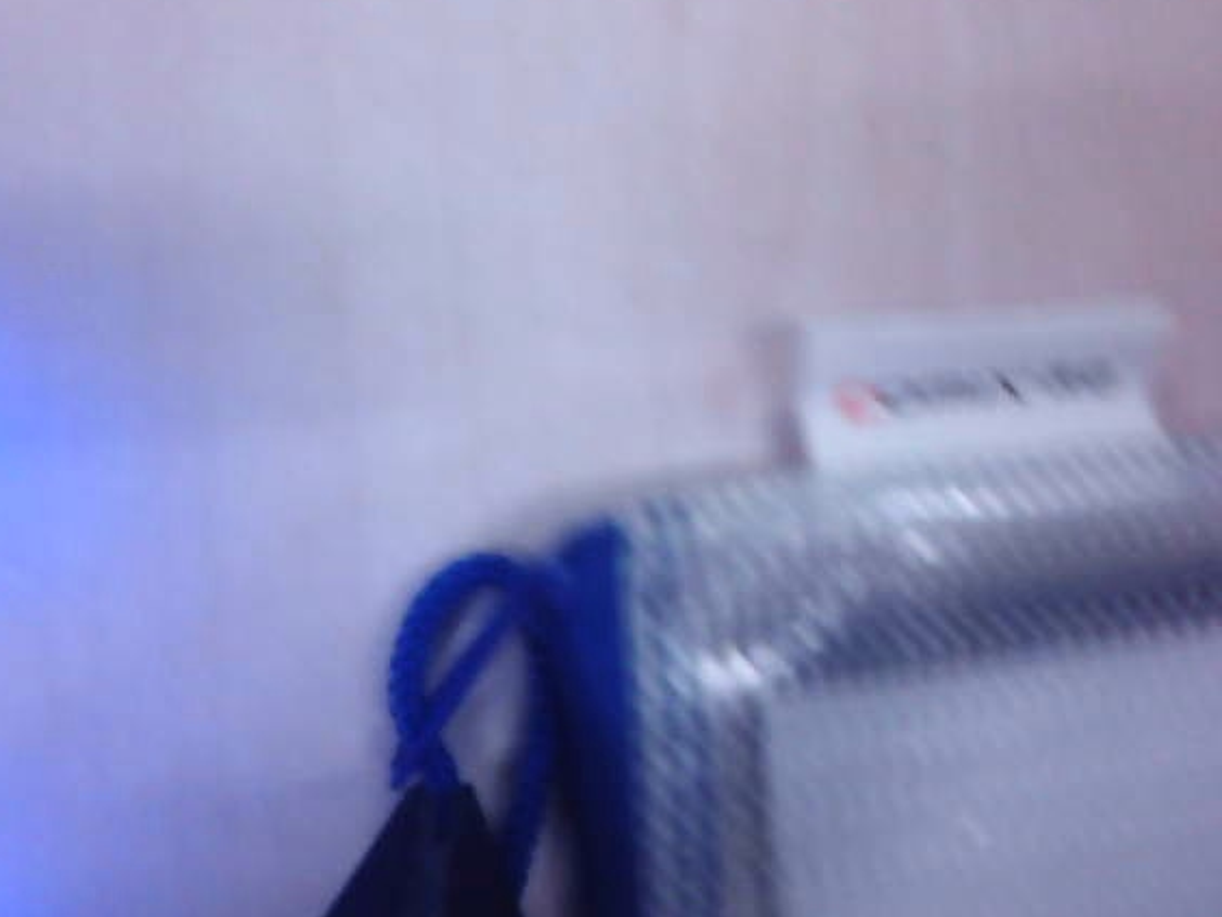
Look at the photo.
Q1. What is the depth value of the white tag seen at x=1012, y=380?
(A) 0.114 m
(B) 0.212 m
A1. (A) 0.114 m

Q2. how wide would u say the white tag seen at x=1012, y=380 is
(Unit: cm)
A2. 1.6 cm.

